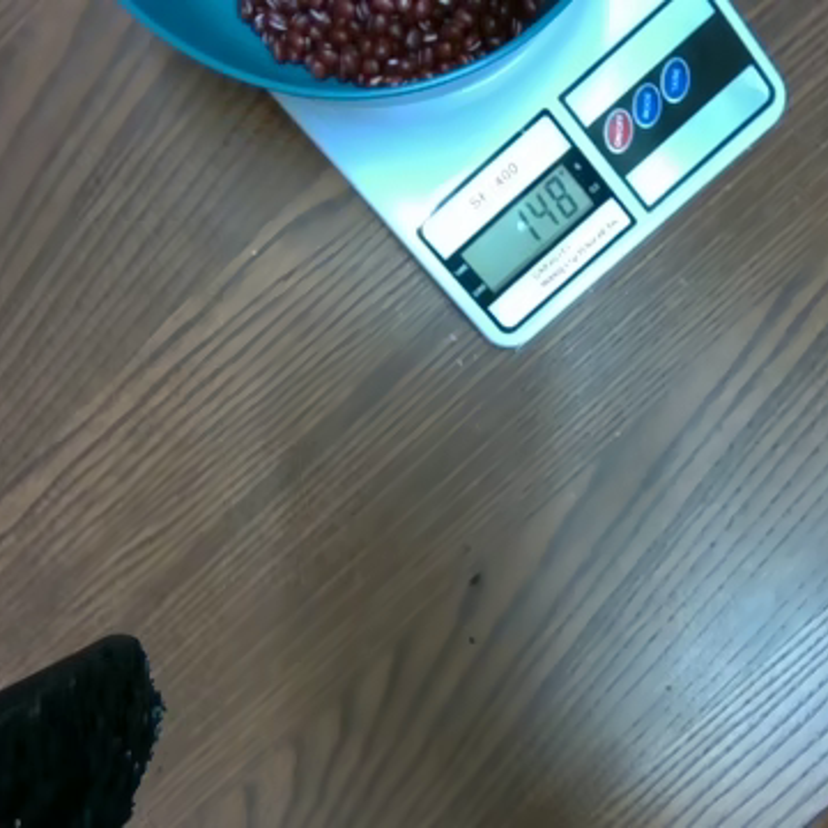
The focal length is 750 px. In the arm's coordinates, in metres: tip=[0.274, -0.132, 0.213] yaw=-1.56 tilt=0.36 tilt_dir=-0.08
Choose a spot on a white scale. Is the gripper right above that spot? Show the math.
White scale: pixel (530, 164)
Going straight down, the gripper lands at: (500, 444)
Offset right in the image ≈ 0.011 m
Offset up in the image ≈ 0.111 m
Image right, in the arm's axes = (cos(yaw), sin(yaw)) = (cos(-1.56), sin(-1.56)) = (0.011, -1.000)
Image up, in the arm's axes = (-sin(yaw), cos(yaw)) = (1.000, 0.011)
Move = offset right × image right + offset up × image up = 0.011 × (0.011, -1.000) + 0.111 × (1.000, 0.011) = (0.111, -0.010) m
Target = tip + move = (0.274, -0.132) + (0.111, -0.010) = (0.385, -0.142) m
Length of the move = √(0.111² + (-0.010)²) = 0.111 m
Lined up (within 0.02 m)? 0.111 ≥ 0.02, so no
